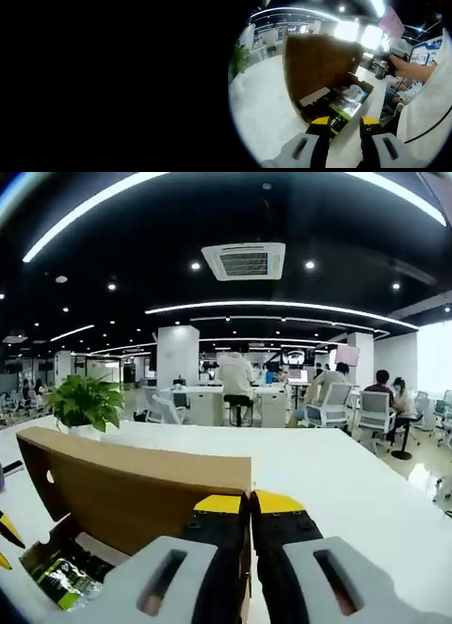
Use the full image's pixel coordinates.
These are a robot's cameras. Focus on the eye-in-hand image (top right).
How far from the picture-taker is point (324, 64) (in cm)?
19.6

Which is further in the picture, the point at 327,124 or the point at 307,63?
the point at 307,63

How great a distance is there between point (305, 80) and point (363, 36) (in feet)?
15.142

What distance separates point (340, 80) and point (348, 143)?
264 millimetres

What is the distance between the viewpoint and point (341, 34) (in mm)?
3821

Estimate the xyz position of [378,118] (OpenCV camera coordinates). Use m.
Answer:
(0.157, 0.149, 0.290)

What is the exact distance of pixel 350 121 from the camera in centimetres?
25.2

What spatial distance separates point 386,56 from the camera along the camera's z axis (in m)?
0.237

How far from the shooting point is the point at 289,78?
0.124m

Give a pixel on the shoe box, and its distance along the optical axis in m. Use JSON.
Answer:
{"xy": [366, 87], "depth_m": 0.338}

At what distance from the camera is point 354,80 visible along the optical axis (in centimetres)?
35.9

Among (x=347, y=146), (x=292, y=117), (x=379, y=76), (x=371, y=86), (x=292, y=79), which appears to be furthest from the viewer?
(x=379, y=76)

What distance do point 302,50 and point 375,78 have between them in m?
0.671

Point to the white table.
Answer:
[259,105]

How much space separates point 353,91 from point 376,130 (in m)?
0.232

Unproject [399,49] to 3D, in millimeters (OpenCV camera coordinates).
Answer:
(196, -125, 182)

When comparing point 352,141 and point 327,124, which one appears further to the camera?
point 352,141

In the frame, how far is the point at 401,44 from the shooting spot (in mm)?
170

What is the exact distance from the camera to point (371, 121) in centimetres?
8.9
